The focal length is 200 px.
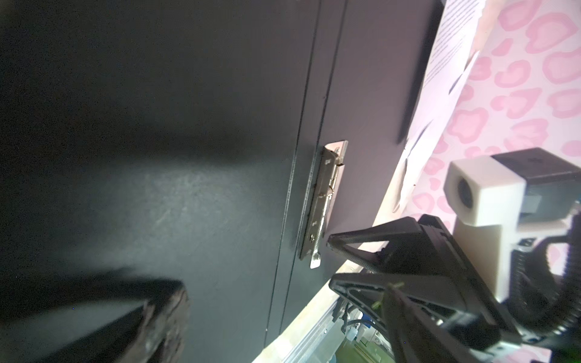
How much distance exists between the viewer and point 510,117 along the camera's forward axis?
51.5cm

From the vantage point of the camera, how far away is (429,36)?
179 millimetres

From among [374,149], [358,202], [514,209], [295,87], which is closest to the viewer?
[295,87]

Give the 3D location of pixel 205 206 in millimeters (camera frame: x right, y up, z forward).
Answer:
(-31, -9, 81)

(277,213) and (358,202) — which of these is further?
(358,202)

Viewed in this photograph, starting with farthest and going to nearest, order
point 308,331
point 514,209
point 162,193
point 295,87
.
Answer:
point 308,331
point 514,209
point 295,87
point 162,193

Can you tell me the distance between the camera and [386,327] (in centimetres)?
8.9

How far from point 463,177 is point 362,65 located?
0.091 m

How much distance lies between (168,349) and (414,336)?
0.093 metres

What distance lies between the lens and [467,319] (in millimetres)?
126

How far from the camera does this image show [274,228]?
123 millimetres

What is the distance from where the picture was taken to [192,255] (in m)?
0.087

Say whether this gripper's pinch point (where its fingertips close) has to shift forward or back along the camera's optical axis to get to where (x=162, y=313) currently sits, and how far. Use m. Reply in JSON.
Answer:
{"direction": "back", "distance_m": 0.018}

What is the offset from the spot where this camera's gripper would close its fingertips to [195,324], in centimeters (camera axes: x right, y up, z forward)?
(-4.6, -2.0, 1.4)

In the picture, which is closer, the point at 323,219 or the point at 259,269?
the point at 259,269

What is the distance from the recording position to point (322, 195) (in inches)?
5.62

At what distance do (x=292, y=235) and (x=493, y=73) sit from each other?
2.366 ft

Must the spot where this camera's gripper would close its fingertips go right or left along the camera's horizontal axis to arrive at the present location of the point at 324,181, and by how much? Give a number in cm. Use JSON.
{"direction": "right", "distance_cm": 2.9}

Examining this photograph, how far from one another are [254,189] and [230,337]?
11.1 cm

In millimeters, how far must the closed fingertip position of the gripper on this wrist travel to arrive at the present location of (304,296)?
153

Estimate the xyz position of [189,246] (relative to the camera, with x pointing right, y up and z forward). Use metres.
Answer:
(-0.038, -0.025, 0.083)

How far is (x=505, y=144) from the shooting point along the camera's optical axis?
529 millimetres

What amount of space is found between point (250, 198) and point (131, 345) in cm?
6.1

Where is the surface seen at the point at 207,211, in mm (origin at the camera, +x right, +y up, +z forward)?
(-30, -12, 82)

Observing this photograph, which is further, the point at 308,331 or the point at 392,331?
the point at 308,331

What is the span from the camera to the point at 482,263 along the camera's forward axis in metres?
0.147

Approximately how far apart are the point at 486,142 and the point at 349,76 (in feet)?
2.232
